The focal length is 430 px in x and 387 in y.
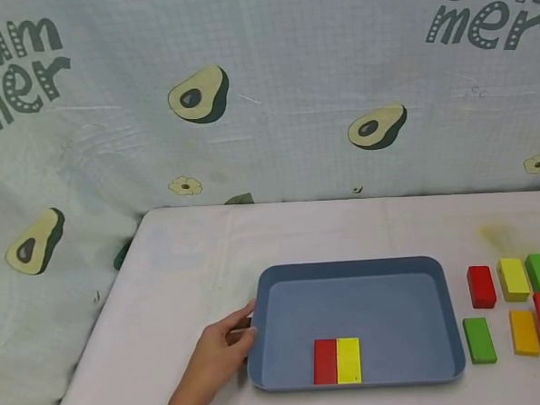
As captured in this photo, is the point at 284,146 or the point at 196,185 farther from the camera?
the point at 196,185

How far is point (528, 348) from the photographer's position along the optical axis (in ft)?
1.79

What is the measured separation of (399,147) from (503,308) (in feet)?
1.00

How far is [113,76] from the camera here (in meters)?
0.59

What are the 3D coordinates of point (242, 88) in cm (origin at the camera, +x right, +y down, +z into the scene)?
(-3.8, -17.9, 60.8)

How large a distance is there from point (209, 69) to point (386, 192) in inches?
15.27

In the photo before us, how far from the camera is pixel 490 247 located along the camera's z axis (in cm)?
64.1

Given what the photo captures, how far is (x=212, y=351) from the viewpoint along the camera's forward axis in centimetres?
55.0

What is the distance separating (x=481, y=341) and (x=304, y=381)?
235 millimetres

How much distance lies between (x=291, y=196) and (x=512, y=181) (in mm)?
400

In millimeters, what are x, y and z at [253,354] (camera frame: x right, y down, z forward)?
(-19, 227, 627)

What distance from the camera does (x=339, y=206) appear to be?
30.96 inches

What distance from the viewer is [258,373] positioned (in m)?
0.60

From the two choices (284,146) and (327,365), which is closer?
(327,365)

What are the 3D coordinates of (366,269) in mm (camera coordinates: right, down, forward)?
(147, 113, 661)

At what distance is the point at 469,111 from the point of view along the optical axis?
61.3 centimetres

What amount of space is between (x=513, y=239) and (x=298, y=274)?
0.34 m

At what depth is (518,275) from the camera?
59.4 centimetres

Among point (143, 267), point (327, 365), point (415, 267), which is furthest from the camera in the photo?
point (143, 267)

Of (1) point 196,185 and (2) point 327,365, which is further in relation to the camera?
(1) point 196,185

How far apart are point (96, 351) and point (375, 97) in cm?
55.4

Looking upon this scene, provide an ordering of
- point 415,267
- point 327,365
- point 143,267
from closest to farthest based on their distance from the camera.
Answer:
point 327,365
point 415,267
point 143,267

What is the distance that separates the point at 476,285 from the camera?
60.3cm
